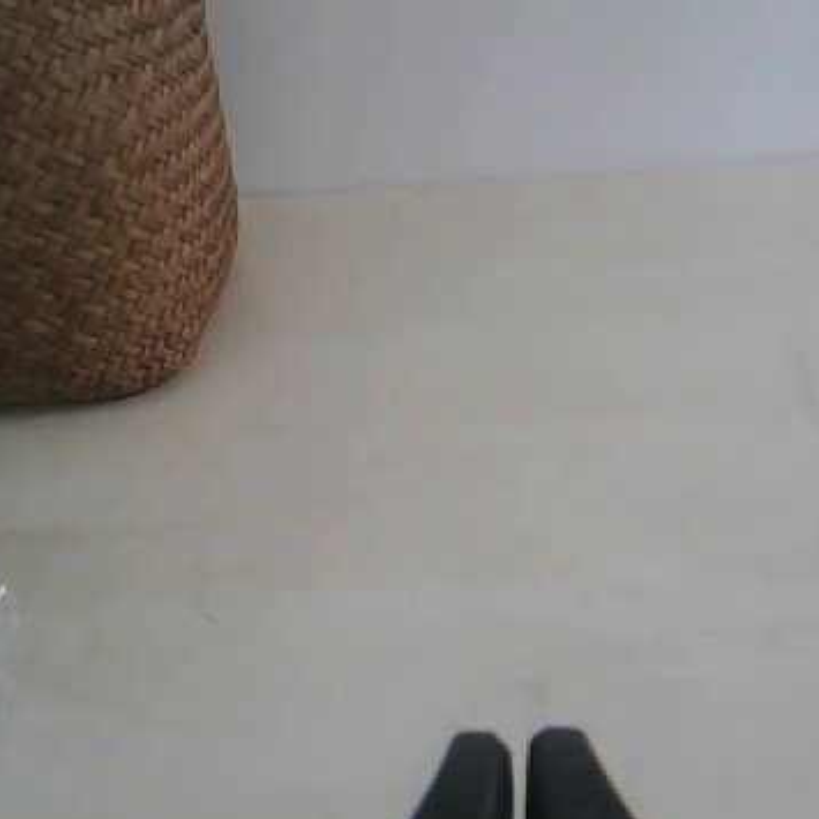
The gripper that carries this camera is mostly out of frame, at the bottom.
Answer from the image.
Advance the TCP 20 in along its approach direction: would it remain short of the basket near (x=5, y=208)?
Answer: No.
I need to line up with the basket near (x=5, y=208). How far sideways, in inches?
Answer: left 7.3
